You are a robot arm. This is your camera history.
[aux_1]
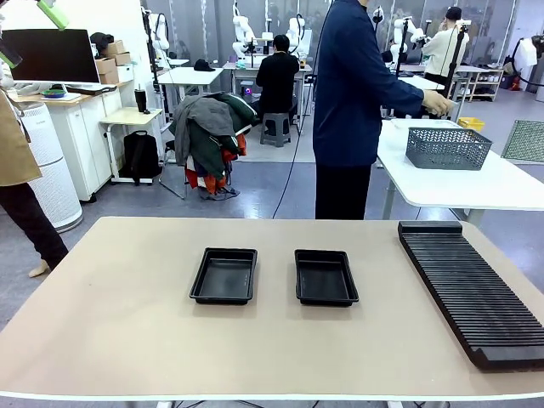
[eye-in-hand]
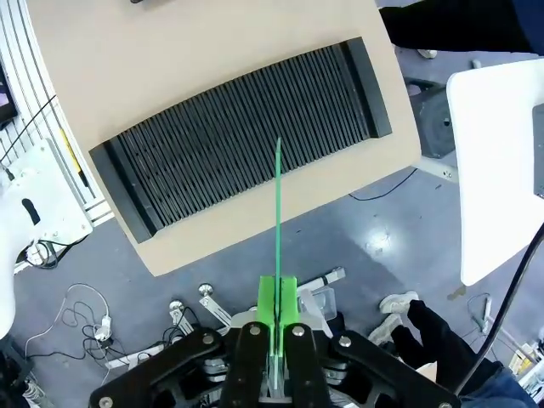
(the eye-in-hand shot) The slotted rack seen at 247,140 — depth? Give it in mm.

484 mm

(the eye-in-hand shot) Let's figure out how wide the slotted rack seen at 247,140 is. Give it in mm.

176 mm

